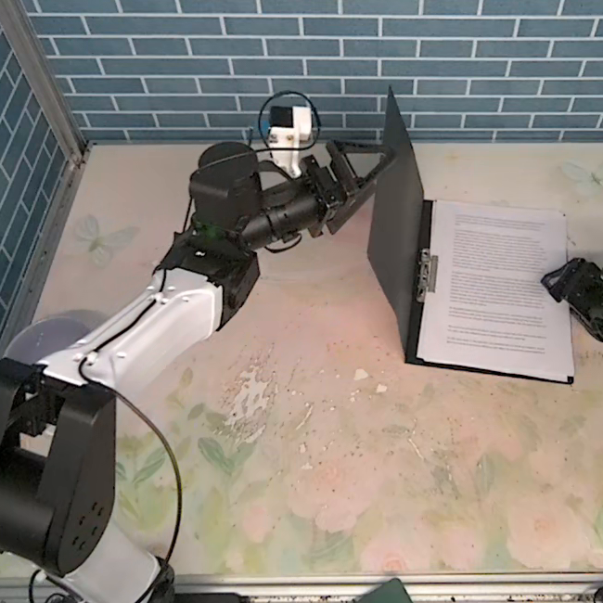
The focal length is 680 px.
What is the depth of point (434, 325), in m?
0.99
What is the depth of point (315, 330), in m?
1.01
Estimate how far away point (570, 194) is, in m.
1.19
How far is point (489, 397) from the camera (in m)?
0.94
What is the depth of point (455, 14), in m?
1.06
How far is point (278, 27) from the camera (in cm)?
108.5
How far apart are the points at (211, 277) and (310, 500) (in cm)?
37.7
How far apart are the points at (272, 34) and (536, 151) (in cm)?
51.0
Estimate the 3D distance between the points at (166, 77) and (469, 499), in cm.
82.0
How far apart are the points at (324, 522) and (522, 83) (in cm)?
75.2
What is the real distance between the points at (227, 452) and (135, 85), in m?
0.65
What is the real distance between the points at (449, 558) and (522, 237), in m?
0.50
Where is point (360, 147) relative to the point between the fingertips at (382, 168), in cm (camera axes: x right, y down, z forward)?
-2.5, -1.8, -6.4
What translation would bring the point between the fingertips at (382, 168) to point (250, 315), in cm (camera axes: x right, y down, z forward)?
-13.4, 15.4, -11.1
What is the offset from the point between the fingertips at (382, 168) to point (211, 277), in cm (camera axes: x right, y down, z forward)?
-16.1, 11.1, -16.1
